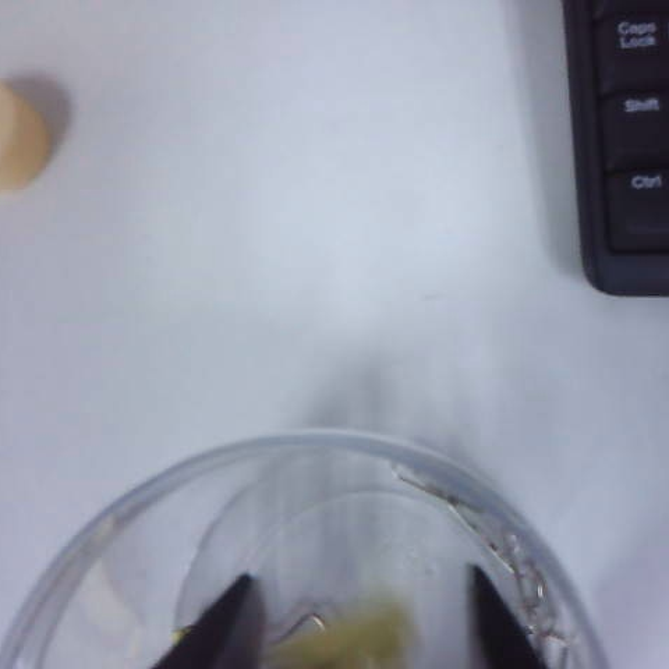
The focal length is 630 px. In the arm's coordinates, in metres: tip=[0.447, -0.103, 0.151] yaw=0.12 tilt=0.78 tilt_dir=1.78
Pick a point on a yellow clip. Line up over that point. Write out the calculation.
Yellow clip: at (368, 634)
Going straight down, the gripper lands at: (407, 559)
Gap right in the image ≈ -0.008 m
Gap up in the image ≈ -0.017 m
Image right, in the arm's axes = (cos(yaw), sin(yaw)) = (cos(0.12), sin(0.12)) = (0.993, 0.120)
Image up, in the arm's axes = (-sin(yaw), cos(yaw)) = (-0.120, 0.993)
Move = gap right · image right + gap up · image up = -0.008 · (0.993, 0.120) + (-0.017) · (-0.120, 0.993) = (-0.006, -0.018) m
Target = tip + move = (0.447, -0.103) + (-0.006, -0.018) = (0.441, -0.121) m
Distance to move = √((-0.006)² + (-0.018)²) = 0.019 m
Lined up before the move (within 0.02 m)? 0.019 < 0.02, so yes
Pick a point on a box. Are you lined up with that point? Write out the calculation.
Box: at (92, 537)
Going straight down, the gripper lands at: (407, 559)
Gap right in the image ≈ -0.082 m
Gap up in the image ≈ 0.003 m
Image right, in the arm's axes = (cos(yaw), sin(yaw)) = (cos(0.12), sin(0.12)) = (0.993, 0.120)
Image up, in the arm's axes = (-sin(yaw), cos(yaw)) = (-0.120, 0.993)
Move = gap right · image right + gap up · image up = -0.082 · (0.993, 0.120) + 0.003 · (-0.120, 0.993) = (-0.082, -0.007) m
Target = tip + move = (0.447, -0.103) + (-0.082, -0.007) = (0.365, -0.110) m
Distance to move = √((-0.082)² + (-0.007)²) = 0.082 m
Lined up (within 0.02 m)? 0.082 ≥ 0.02, so no
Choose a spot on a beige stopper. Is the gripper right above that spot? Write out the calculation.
Beige stopper: at (3, 131)
Going straight down, the gripper lands at: (407, 559)
Gap right in the image ≈ -0.121 m
Gap up in the image ≈ 0.114 m
Image right, in the arm's axes = (cos(yaw), sin(yaw)) = (cos(0.12), sin(0.12)) = (0.993, 0.120)
Image up, in the arm's axes = (-sin(yaw), cos(yaw)) = (-0.120, 0.993)
Move = gap right · image right + gap up · image up = -0.121 · (0.993, 0.120) + 0.114 · (-0.120, 0.993) = (-0.134, 0.099) m
Target = tip + move = (0.447, -0.103) + (-0.134, 0.099) = (0.313, -0.004) m
Distance to move = √((-0.134)² + 0.099²) = 0.167 m
Lined up (within 0.02 m)? 0.167 ≥ 0.02, so no
